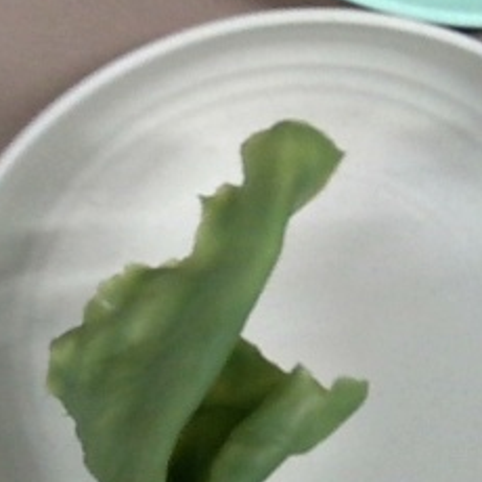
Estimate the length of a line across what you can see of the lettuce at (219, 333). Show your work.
Actual size ≈ 4.3 cm
Endpoints: (153, 267), (323, 437)
Size in the image = √((323 - 153)² + (437 - 267)²) = 240 px
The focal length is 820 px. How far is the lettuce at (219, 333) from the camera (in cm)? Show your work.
Depth = focal length · actual size / size in the image = 820 · 4.3 / 240 = 14.7 cm
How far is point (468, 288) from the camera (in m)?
0.22
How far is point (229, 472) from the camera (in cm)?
13.7
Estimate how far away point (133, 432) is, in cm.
13.4
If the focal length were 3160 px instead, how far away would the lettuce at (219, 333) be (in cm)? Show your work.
Depth = focal length · actual size / size in the image = 3160 · 4.3 / 240 = 56.6 cm
